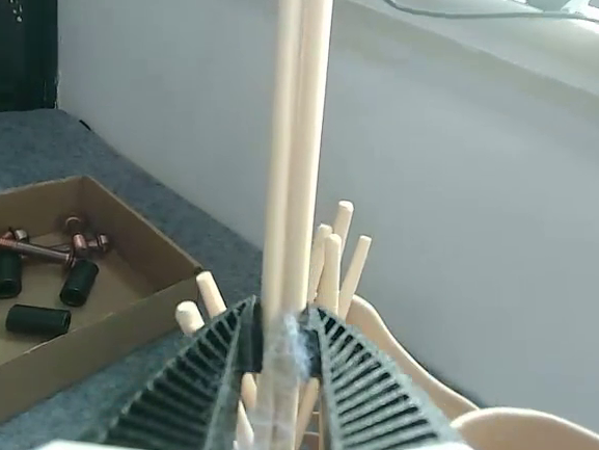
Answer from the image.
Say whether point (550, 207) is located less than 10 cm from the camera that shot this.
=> no
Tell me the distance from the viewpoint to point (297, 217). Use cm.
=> 11.3 cm
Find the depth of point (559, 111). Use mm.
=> 287 mm
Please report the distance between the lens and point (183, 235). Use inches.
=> 17.8 in
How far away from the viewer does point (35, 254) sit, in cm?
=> 35.4 cm
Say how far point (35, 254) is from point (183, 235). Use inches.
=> 5.1 in
